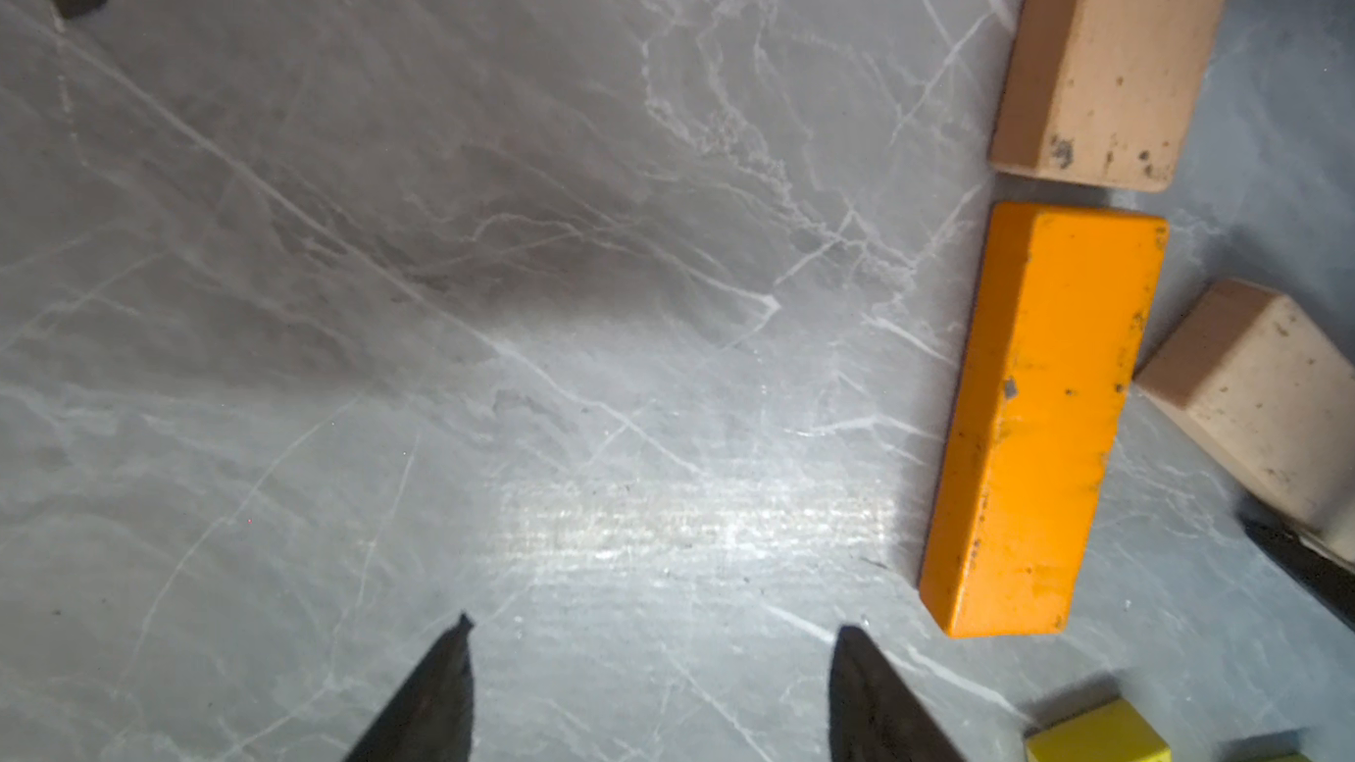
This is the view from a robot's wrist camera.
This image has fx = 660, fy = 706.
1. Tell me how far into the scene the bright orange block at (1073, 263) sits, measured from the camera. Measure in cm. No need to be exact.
About 12 centimeters.
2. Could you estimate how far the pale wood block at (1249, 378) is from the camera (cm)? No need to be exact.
13 centimeters or so.
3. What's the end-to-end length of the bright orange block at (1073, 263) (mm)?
I'd say 86 millimeters.
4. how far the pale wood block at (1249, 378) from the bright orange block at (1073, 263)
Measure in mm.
~50 millimeters
